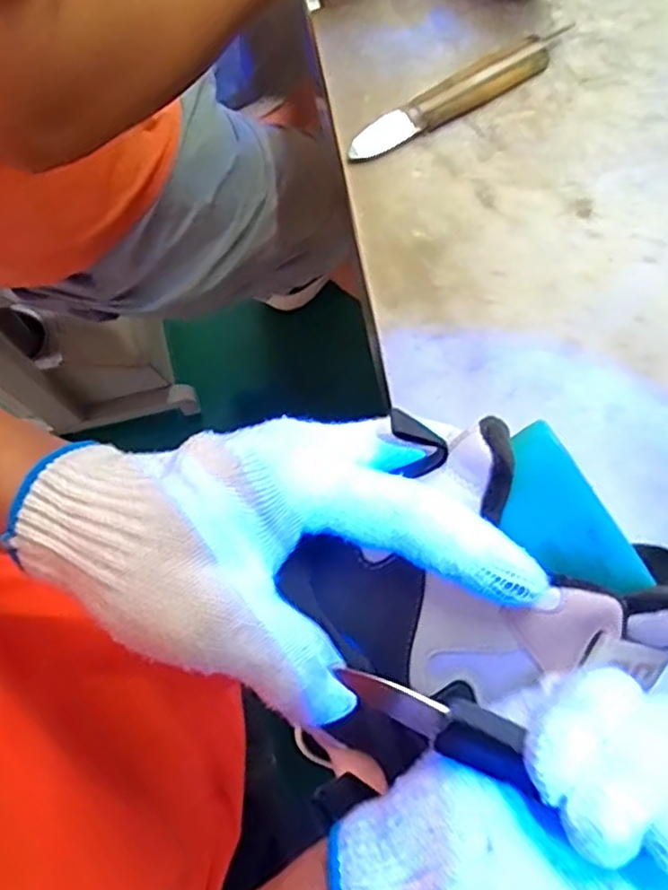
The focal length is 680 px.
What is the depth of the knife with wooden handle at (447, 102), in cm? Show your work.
Endpoints: (346, 156), (574, 26)
Real size ≈ 18.7 cm
Size in the image = √((574 - 346)² + (156 - 26)²) = 262 px
Depth = focal length · real size / size in the image = 680 · 18.7 / 262 = 48.5 cm
